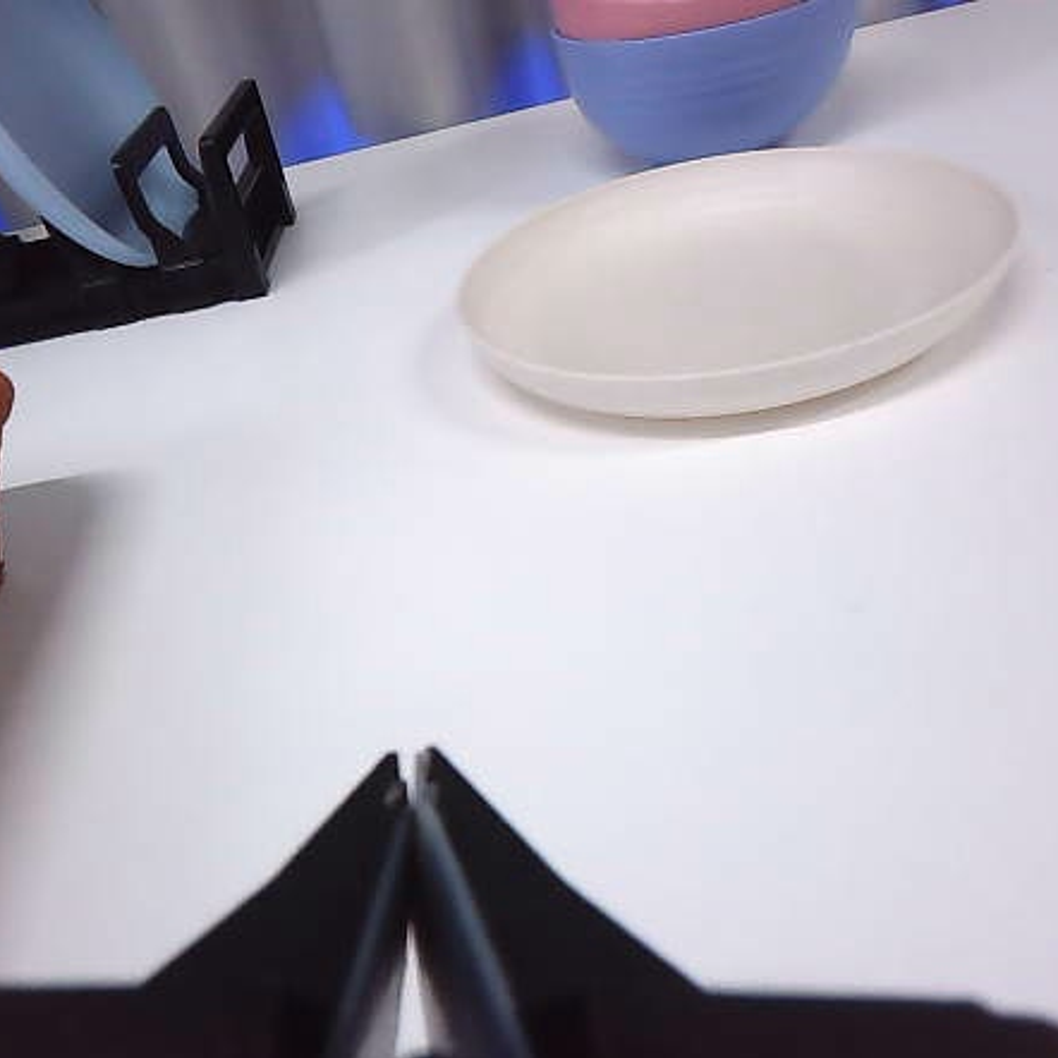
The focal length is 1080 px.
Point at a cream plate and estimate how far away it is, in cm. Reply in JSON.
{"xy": [743, 274], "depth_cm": 44.1}
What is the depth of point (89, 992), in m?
0.058
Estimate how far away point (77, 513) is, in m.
0.421
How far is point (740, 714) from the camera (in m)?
0.261
